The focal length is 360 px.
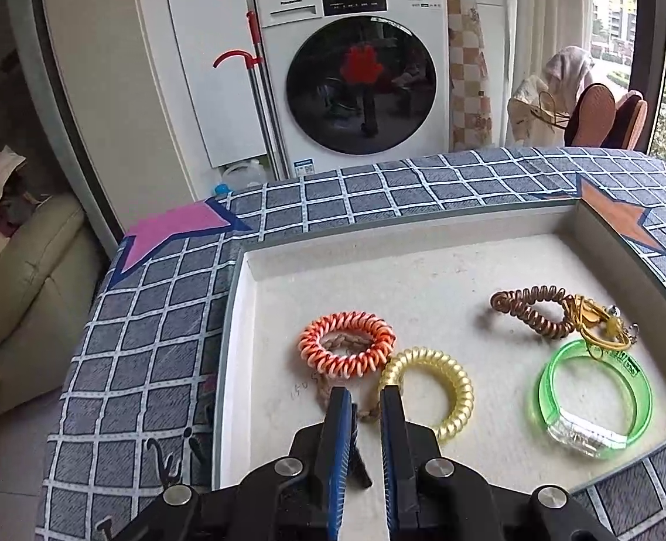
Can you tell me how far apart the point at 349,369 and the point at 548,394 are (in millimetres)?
111

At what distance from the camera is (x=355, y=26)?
942mm

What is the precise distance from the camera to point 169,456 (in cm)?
18.2

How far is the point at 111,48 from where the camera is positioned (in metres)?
0.63

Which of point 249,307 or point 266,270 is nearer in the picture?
point 249,307

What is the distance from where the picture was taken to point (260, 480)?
7.2 centimetres

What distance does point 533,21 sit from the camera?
81.9 cm

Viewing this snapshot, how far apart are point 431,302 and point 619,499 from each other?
176 mm

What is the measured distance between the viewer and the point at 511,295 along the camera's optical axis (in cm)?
21.2

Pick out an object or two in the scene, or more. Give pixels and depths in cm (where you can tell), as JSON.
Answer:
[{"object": "green bangle", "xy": [594, 401]}, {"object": "white tray", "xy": [246, 314], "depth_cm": 24.5}, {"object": "brown coil tie", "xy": [529, 309]}, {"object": "washing machine", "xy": [357, 80], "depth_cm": 105.8}, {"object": "yellow coil tie", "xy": [430, 391]}, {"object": "orange coil hair tie", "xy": [347, 345]}]

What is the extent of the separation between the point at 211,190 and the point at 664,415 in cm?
125.3

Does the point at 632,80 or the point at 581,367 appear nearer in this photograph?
the point at 581,367

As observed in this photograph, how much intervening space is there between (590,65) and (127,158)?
1258 millimetres

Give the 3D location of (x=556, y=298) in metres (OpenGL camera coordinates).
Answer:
(0.145, -0.016, -0.203)

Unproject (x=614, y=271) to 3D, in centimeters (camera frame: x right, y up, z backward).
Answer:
(22.0, 0.4, -22.2)

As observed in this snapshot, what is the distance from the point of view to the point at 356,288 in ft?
0.86

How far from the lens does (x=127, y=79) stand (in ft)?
2.29

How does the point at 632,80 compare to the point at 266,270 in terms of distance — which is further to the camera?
the point at 632,80
